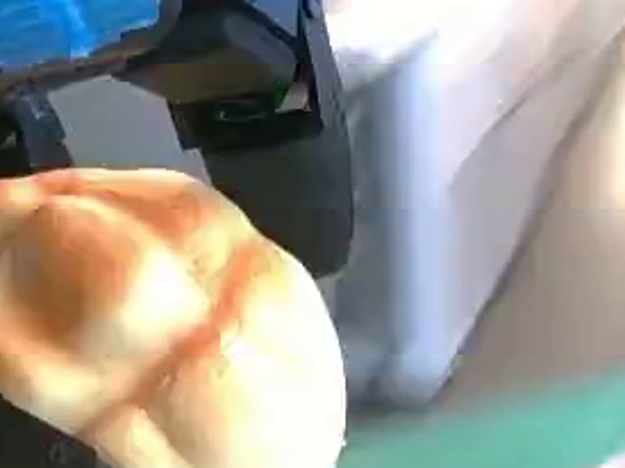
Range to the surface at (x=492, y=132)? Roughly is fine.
160 centimeters
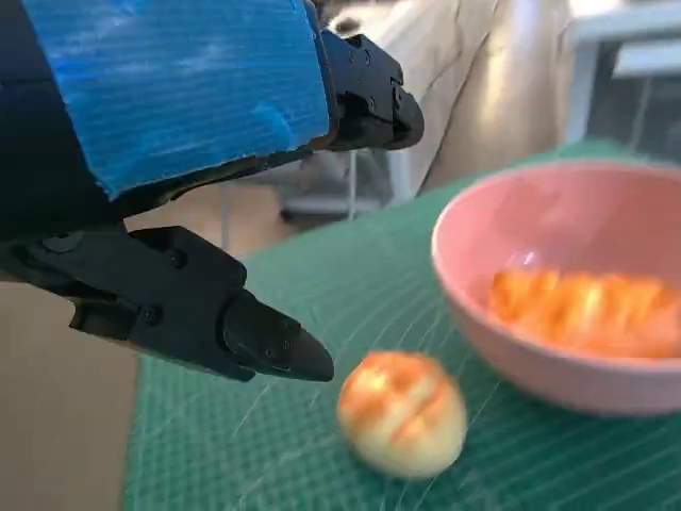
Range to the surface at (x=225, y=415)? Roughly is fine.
30 centimeters
